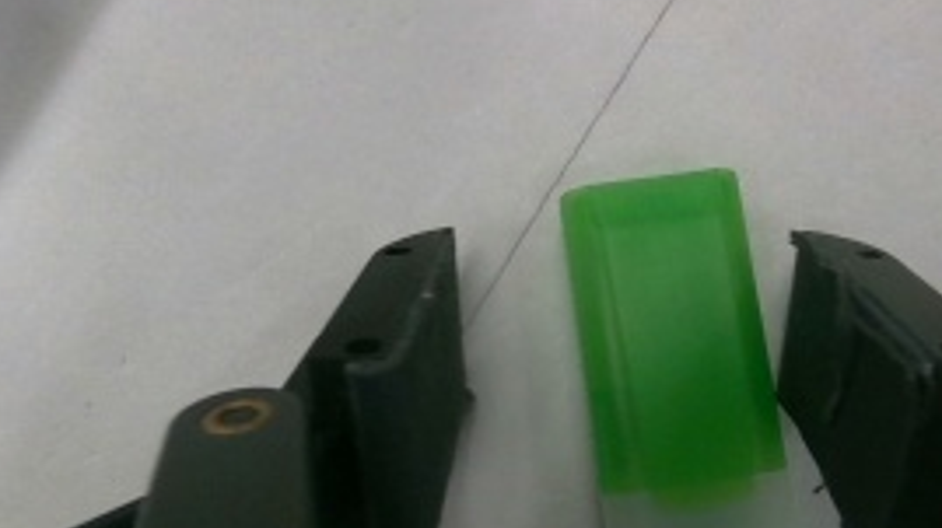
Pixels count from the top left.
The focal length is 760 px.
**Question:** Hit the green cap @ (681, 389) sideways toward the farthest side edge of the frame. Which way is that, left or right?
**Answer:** Left.

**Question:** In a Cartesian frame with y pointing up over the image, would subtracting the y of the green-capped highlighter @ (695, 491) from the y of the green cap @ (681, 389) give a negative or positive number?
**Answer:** Positive.

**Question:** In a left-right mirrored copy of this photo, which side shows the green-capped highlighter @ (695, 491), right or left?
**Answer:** Left.

